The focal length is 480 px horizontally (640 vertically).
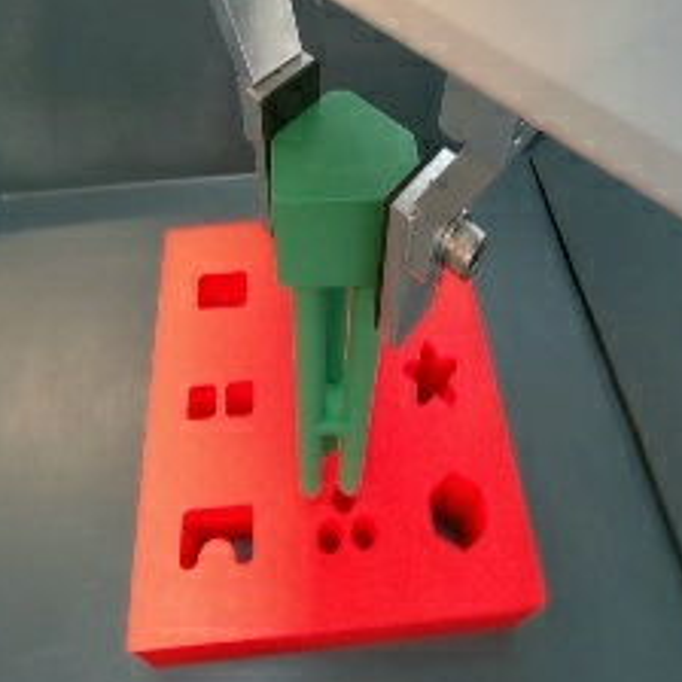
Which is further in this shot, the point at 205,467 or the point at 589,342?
the point at 589,342

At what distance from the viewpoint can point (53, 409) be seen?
346 millimetres

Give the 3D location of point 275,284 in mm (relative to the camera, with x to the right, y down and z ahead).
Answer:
(-48, -31, 346)

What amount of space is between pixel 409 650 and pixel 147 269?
1.009 feet

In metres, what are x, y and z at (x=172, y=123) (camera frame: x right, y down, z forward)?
(-0.152, -0.146, 0.421)

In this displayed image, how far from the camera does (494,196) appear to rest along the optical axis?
1.533 feet

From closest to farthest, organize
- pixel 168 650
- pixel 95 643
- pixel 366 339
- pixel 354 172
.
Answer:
pixel 354 172 < pixel 366 339 < pixel 168 650 < pixel 95 643

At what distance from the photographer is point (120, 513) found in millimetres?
316

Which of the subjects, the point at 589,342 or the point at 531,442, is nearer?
the point at 531,442

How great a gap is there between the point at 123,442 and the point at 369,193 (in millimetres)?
285

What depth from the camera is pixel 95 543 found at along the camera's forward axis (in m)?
0.31

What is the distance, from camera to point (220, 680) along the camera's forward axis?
278mm

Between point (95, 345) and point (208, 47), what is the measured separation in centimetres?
20.4

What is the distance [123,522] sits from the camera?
314 mm

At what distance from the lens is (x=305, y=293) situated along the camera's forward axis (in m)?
0.15

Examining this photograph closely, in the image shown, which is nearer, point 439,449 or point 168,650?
point 168,650

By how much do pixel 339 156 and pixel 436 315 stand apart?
22.3cm

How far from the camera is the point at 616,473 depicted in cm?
35.2

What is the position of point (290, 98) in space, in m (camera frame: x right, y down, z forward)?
(-0.014, -0.051, 0.133)

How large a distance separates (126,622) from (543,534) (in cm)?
27.9

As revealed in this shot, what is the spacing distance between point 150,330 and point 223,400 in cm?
11.7

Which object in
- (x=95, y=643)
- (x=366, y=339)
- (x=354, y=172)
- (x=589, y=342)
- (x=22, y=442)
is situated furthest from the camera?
(x=589, y=342)

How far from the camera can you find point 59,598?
0.954ft
